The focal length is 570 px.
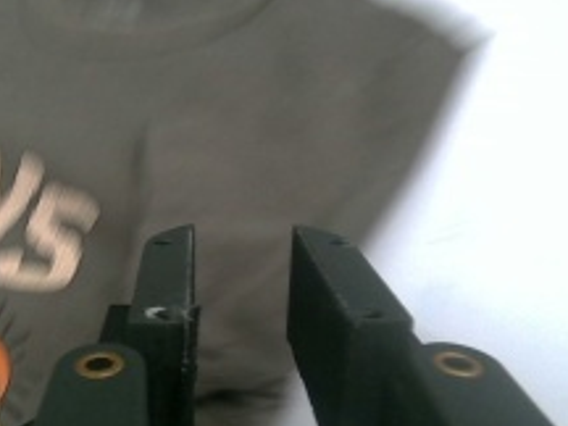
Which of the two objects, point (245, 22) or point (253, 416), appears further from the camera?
point (245, 22)

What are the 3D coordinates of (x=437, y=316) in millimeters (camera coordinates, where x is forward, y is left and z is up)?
(148, -37, -26)

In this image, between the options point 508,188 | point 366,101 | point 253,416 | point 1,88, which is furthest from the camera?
point 1,88

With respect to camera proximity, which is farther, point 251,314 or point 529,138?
point 529,138

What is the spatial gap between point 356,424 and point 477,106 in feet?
0.448

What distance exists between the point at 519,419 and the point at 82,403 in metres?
0.046

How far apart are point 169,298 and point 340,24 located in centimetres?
16.8

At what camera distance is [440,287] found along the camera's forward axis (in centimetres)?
15.3

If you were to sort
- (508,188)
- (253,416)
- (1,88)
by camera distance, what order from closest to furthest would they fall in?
(253,416) → (508,188) → (1,88)

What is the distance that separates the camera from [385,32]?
21.7 cm

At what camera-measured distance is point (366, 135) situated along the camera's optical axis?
188 millimetres

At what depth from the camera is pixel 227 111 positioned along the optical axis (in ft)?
0.656

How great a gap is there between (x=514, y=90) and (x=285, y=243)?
0.090m

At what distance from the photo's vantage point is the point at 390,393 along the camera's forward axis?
7.5 centimetres

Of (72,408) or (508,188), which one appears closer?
(72,408)

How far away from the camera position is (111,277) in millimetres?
161

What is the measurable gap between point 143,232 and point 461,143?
0.324 ft

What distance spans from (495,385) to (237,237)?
0.102m

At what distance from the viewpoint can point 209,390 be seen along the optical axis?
0.405ft

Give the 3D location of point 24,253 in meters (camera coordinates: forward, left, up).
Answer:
(0.170, 0.082, -0.013)

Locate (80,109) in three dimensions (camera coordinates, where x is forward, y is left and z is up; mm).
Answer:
(210, 77, 40)

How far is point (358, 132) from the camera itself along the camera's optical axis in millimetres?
189

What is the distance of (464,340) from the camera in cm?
14.4
